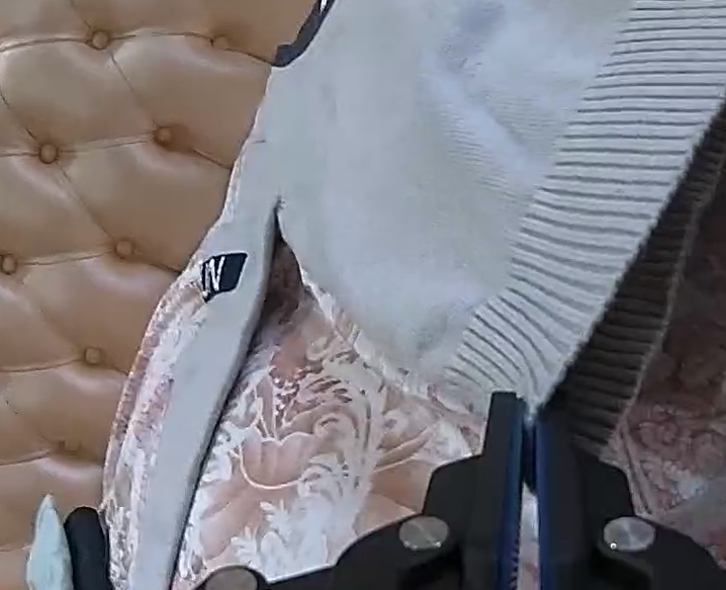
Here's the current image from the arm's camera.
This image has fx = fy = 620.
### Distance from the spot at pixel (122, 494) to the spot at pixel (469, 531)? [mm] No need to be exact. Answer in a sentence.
A straight line from the spot at pixel (469, 531) to the spot at pixel (122, 494) would be 423 mm long.

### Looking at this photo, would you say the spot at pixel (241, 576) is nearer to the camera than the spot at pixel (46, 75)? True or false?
True.

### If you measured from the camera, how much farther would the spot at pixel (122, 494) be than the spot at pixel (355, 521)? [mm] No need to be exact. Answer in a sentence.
The offset in depth of the spot at pixel (122, 494) relative to the spot at pixel (355, 521) is 231 mm.

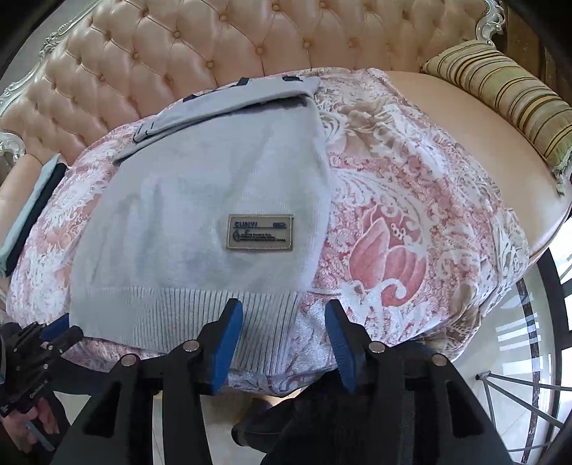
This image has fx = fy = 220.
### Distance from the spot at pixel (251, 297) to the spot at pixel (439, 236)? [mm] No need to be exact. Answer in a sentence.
A straight line from the spot at pixel (439, 236) to the spot at pixel (251, 297) would be 143 mm long.

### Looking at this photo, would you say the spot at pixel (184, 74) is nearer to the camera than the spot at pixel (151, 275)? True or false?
False.

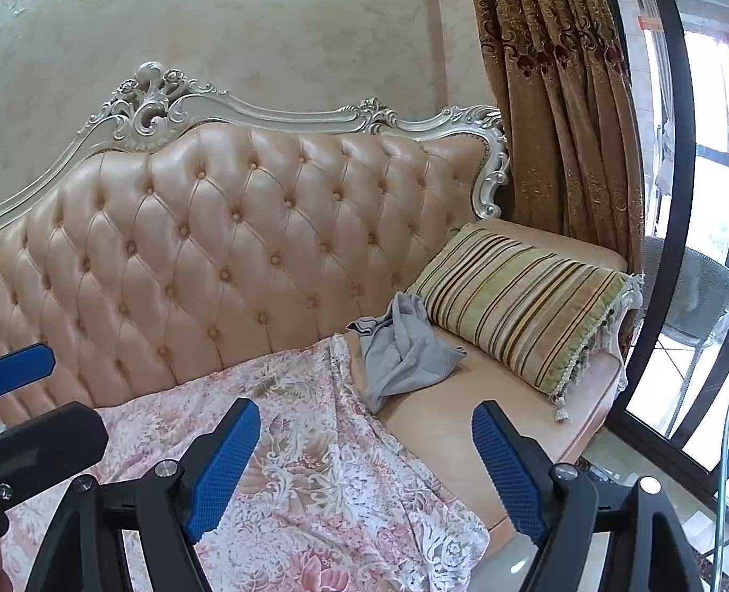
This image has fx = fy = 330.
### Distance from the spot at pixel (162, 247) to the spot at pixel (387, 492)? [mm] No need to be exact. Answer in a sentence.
A straight line from the spot at pixel (387, 492) to the spot at pixel (162, 247) would be 684 mm long.

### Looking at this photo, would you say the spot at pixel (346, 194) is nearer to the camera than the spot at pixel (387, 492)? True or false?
False.

